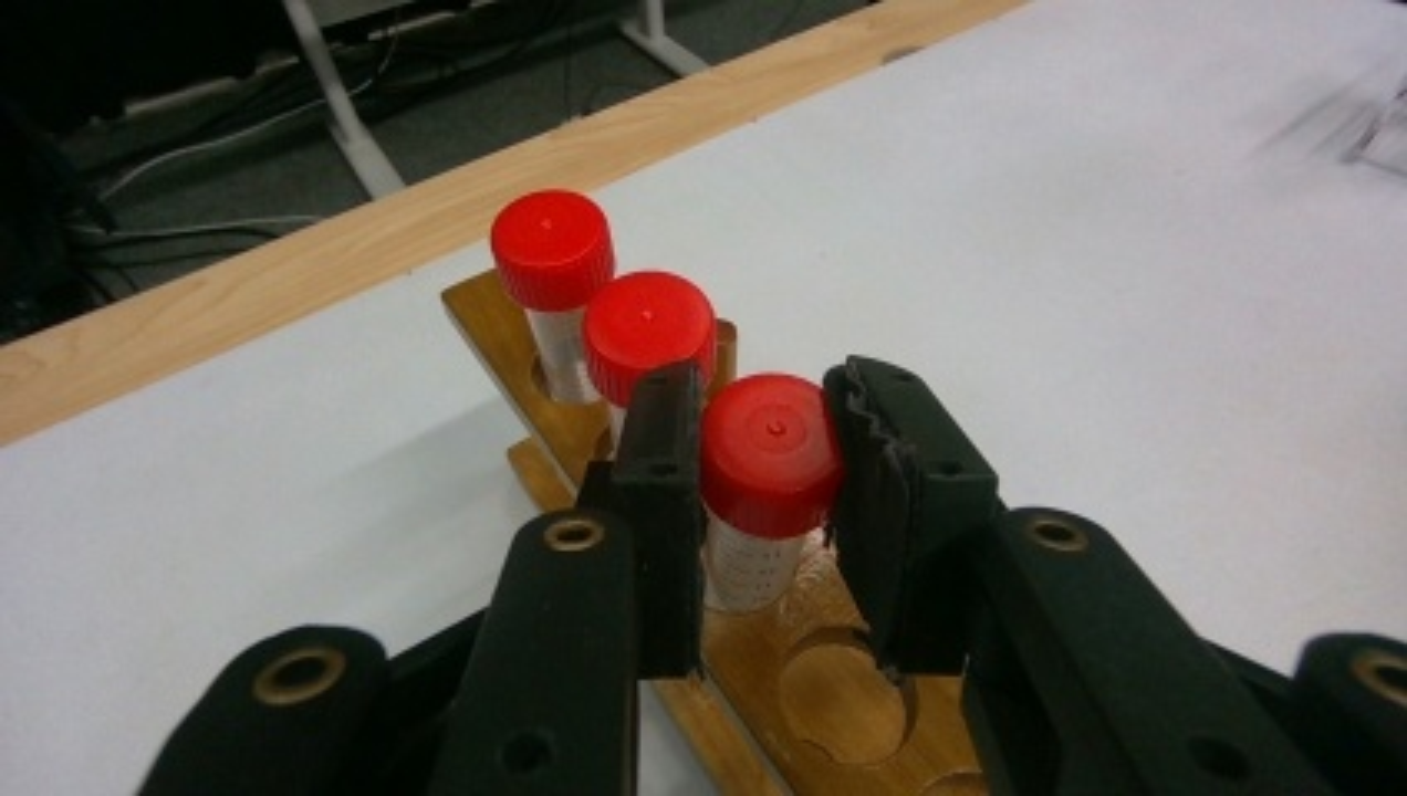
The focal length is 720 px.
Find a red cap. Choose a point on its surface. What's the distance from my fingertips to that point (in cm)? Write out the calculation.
Where the fingertips would meet: at (769, 440), depth ~ 11.2 cm
Red cap: at (549, 237), depth ~ 12.2 cm
Forward = object depth - fingertip depth = 12.2 - 11.2 = 1.0 cm
Right of the fingertips ~ -3.7 cm
Down from the fingertips ~ -3.4 cm
Total distance = sqrt(forward**2 + right**2 + down**2) = sqrt(1.0**2 + (-3.7)**2 + (-3.4)**2) = 5.1 cm
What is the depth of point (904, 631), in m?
0.077
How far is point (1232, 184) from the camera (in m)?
0.341
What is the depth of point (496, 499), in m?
0.242
